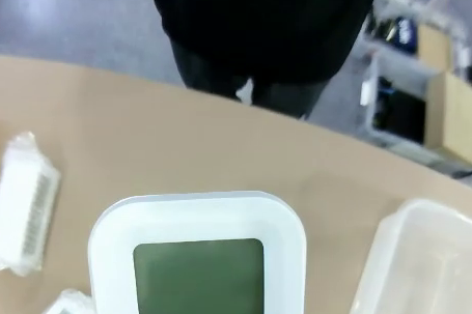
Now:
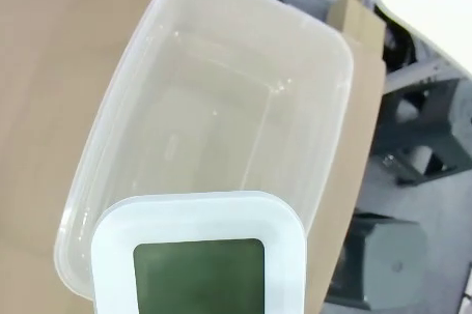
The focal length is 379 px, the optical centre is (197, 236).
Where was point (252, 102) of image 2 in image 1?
[432, 273]
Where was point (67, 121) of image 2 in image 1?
[306, 305]
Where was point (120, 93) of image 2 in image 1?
[373, 310]
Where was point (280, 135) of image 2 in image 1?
[449, 296]
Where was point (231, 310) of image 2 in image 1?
moved
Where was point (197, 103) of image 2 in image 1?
[397, 281]
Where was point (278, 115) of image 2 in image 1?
[448, 281]
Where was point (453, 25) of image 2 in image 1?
out of view
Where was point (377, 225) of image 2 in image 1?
out of view
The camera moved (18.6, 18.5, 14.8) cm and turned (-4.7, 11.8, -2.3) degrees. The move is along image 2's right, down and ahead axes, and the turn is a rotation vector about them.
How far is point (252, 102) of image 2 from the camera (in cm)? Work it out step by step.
Match in image 1: (432, 273)
Lens distortion: too large to triangulate
Estimated depth ≈ 42.7 cm
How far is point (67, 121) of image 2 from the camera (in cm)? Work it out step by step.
Match in image 1: (306, 305)
Lens distortion: too large to triangulate
Estimated depth ≈ 39.1 cm
